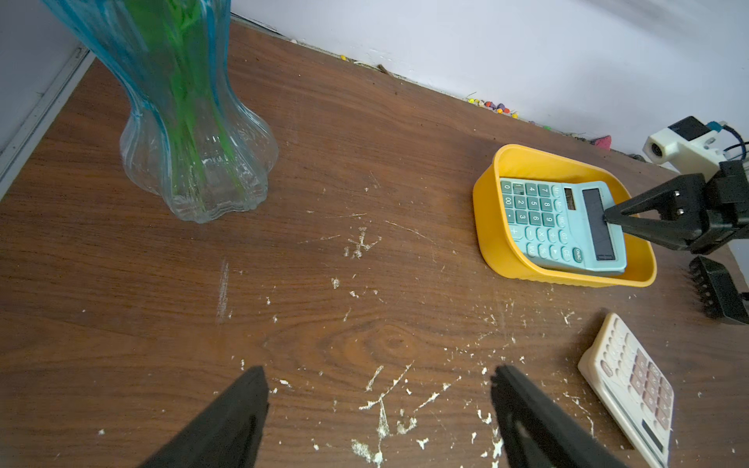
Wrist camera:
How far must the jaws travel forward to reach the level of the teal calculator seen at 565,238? Around 23.1 cm.
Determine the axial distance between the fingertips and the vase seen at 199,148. Around 13.2 cm.
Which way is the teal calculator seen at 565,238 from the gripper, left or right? Right.
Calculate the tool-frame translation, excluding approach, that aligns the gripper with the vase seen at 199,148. 12.8 cm left, 5.2 cm up.
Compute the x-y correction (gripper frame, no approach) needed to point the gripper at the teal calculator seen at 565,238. 24.0 cm right, 7.0 cm down.
